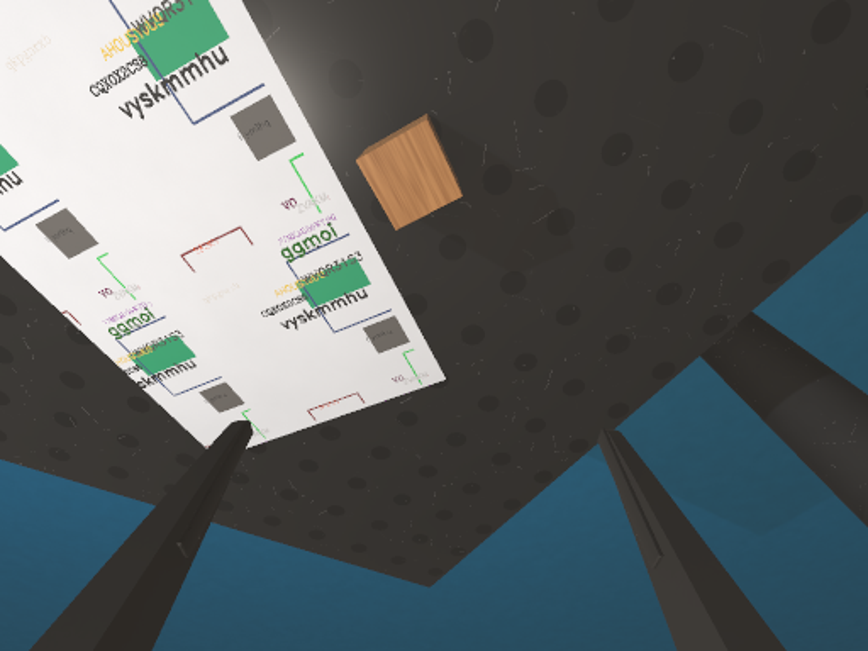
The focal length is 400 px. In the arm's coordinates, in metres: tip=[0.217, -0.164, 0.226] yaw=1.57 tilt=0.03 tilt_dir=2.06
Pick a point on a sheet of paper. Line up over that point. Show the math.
Sheet of paper: at (192, 217)
Spot straight below the gripper: (427, 248)
Offset right in the picture ≈ -0.137 m
Offset up in the picture ≈ 0.017 m
Picture right, in the arm's axes = (cos(yaw), sin(yaw)) = (cos(1.57), sin(1.57)) = (0.001, 1.000)
Picture up, in the arm's axes = (-sin(yaw), cos(yaw)) = (-1.000, 0.001)
Move = offset right * picture right + offset up * picture up = -0.137 * (0.001, 1.000) + 0.017 * (-1.000, 0.001) = (-0.017, -0.137) m
Target = tip + move = (0.217, -0.164) + (-0.017, -0.137) = (0.200, -0.301) m
Length of the move = sqrt((-0.017)^2 + (-0.137)^2) = 0.138 m
Lined up already (within 0.02 m)? 0.138 >= 0.02, so no
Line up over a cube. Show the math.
Cube: at (411, 173)
Spot straight below the gripper: (427, 248)
Offset right in the picture ≈ -0.008 m
Offset up in the picture ≈ 0.050 m
Picture right, in the arm's axes = (cos(yaw), sin(yaw)) = (cos(1.57), sin(1.57)) = (0.001, 1.000)
Picture up, in the arm's axes = (-sin(yaw), cos(yaw)) = (-1.000, 0.001)
Move = offset right * picture right + offset up * picture up = -0.008 * (0.001, 1.000) + 0.050 * (-1.000, 0.001) = (-0.050, -0.008) m
Target = tip + move = (0.217, -0.164) + (-0.050, -0.008) = (0.167, -0.172) m
Length of the move = sqrt((-0.050)^2 + (-0.008)^2) = 0.051 m
Lined up already (within 0.02 m)? 0.051 >= 0.02, so no
